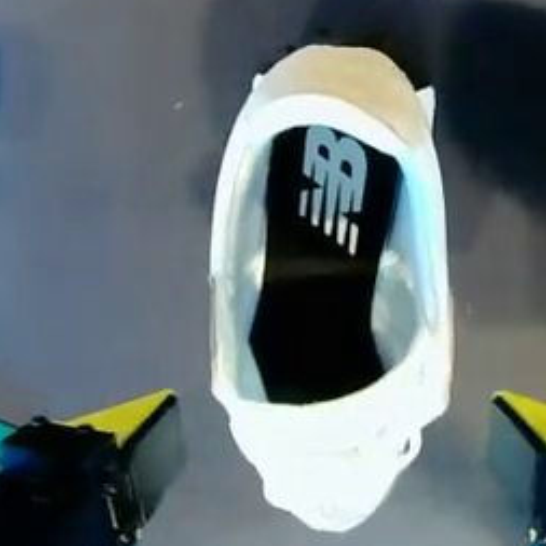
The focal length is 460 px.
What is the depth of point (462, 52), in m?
0.224
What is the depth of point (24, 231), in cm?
26.8
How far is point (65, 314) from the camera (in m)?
0.283
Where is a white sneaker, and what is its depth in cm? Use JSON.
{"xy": [329, 214], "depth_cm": 20.8}
